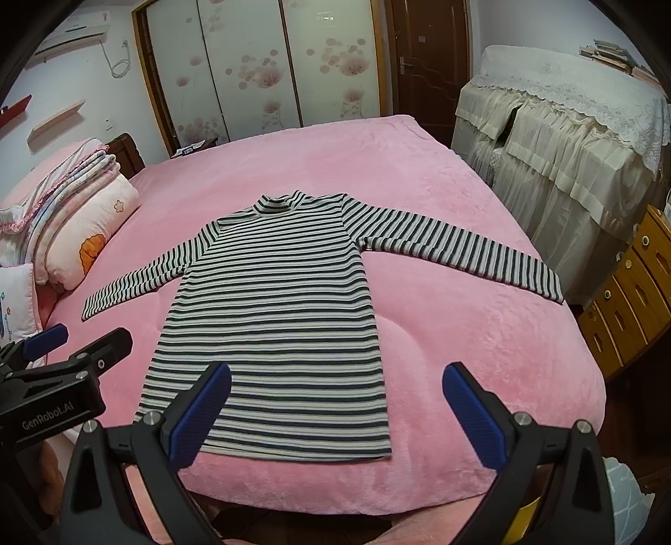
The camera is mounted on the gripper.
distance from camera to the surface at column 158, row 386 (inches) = 14.4
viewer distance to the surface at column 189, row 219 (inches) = 30.4
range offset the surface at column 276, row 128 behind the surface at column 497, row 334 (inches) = 64.2
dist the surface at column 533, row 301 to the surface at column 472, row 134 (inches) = 62.7
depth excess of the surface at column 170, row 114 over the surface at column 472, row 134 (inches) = 12.9
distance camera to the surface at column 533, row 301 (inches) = 15.6
